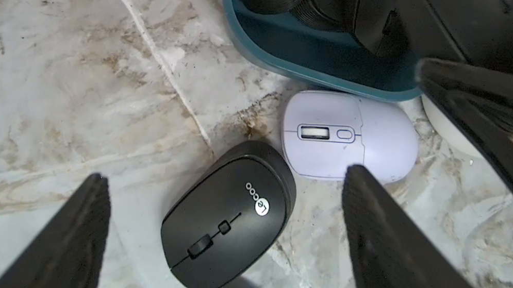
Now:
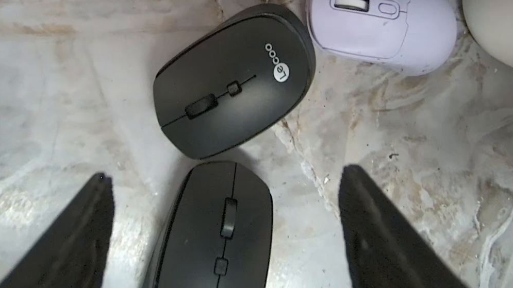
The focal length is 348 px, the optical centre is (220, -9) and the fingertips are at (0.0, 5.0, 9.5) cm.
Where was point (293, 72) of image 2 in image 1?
[271, 205]
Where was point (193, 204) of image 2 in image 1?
out of view
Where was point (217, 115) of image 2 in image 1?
[214, 252]
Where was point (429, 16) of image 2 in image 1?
[386, 131]
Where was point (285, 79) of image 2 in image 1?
[266, 212]
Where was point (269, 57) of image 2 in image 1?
[250, 195]
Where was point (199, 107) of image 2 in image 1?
[199, 247]
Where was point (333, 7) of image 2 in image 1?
[301, 138]
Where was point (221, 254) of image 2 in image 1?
out of view
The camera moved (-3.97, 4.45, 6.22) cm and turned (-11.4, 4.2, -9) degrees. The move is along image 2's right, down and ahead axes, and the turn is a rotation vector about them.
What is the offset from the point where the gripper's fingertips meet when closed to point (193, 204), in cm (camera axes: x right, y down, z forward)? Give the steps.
In image 1: out of view, so can't triangulate
Estimated depth ≈ 17.8 cm
Right of the camera ≈ -1.4 cm
Down from the camera ≈ 10.2 cm
Offset = (right, down, depth) - fingertips = (-1.4, 10.2, 17.8) - (0.0, 5.0, 9.5) = (-1.4, 5.2, 8.3) cm
Between the fingers? no
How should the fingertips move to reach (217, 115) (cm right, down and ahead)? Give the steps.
In image 1: (214, 252)
Lens distortion: small
Without the rotation = (214, 252) rotated by (11.4, -4.2, 9) degrees = (159, 153)
Disparity in x = 159 - 217 = -58 px
Pixels from centre = 159 - 220 = -61 px
Depth = (focal length * move right - pixels from centre * move ahead) / disparity = (348 * (-3.97) - (-61) * 6.22) / (-58) = (-1381.56 - (-379.42)) / (-58) = -1002.14 / (-58) = 17.3 cm
Right of the camera ≈ -0.2 cm
Down from the camera ≈ 5.7 cm
Offset = (right, down, depth) - fingertips = (-0.2, 5.7, 17.3) - (0.0, 5.0, 9.5) = (-0.2, 0.7, 7.8) cm
Between the fingers? no
